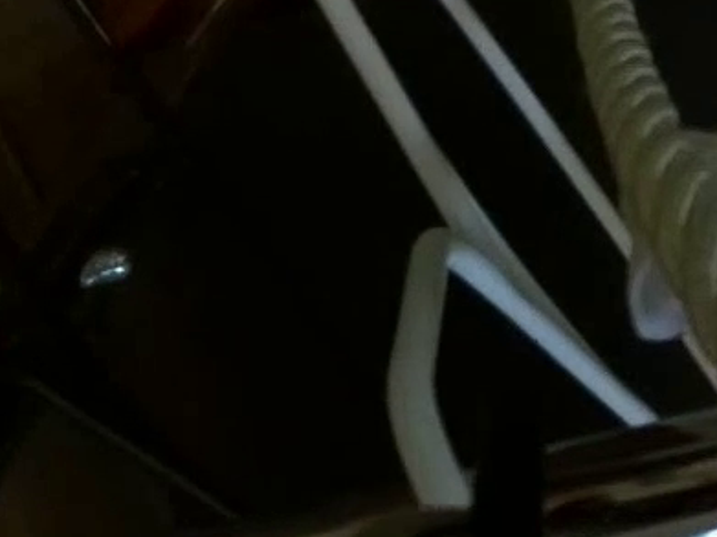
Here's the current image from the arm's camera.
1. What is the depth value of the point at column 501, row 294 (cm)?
~25.4 cm
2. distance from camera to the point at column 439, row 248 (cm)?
~23.2 cm
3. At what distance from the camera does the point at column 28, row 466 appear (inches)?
~11.0 in
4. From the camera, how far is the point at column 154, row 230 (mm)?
~370 mm
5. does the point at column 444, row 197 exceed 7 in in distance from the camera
yes
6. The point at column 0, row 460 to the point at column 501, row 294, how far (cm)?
~9.6 cm
